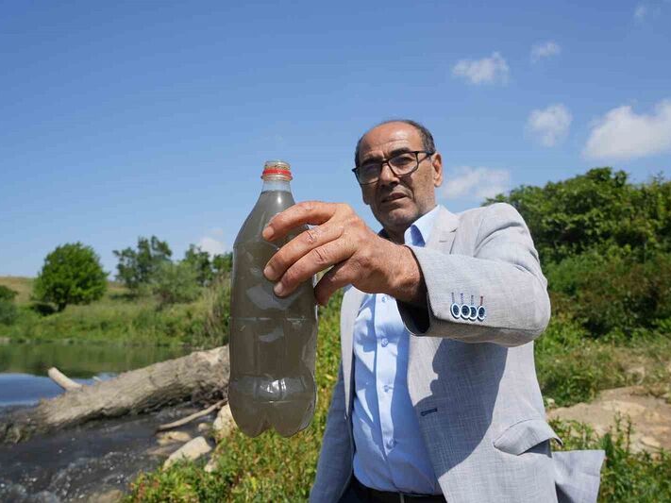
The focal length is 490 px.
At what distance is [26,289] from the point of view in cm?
5933

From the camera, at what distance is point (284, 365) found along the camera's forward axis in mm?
1563

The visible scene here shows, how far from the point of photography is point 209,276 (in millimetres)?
34157

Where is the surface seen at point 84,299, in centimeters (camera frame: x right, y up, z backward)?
(-2548, -488, -4957)

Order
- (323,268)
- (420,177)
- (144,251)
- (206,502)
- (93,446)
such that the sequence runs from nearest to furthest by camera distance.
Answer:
(323,268)
(420,177)
(206,502)
(93,446)
(144,251)

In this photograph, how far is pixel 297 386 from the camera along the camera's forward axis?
5.12 feet

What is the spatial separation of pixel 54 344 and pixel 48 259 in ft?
80.3

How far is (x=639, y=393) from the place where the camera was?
19.2ft

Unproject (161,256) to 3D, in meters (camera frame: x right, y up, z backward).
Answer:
(-21.75, -0.59, -61.31)

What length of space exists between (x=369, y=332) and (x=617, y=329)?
937cm

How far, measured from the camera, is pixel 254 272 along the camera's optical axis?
1.46 meters

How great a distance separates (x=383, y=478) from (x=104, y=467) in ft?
21.6

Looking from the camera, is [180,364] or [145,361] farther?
[145,361]

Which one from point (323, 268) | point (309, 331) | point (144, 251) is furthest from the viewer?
point (144, 251)

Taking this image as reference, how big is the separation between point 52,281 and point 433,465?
5385cm

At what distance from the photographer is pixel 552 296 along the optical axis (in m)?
11.2

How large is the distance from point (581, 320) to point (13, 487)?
33.8 feet

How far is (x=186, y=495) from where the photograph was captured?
13.8ft

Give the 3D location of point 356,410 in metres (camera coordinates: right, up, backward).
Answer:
(0.10, -0.75, -2.32)

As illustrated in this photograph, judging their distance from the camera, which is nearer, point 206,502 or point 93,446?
point 206,502

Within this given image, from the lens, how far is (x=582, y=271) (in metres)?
12.2

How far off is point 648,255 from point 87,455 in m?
13.0

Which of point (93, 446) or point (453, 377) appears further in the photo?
point (93, 446)
